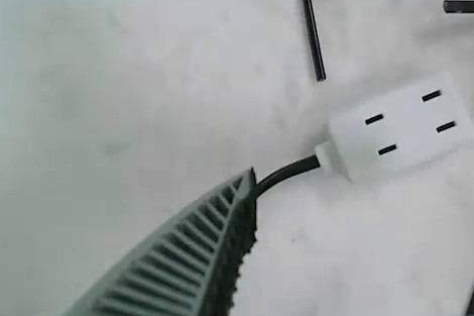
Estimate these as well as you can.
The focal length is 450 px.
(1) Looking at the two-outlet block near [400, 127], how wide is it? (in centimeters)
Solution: Around 2.8 centimeters.
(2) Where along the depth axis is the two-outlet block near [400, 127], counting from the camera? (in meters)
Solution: Around 0.162 meters.
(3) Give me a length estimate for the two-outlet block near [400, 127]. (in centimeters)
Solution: Around 5.6 centimeters.
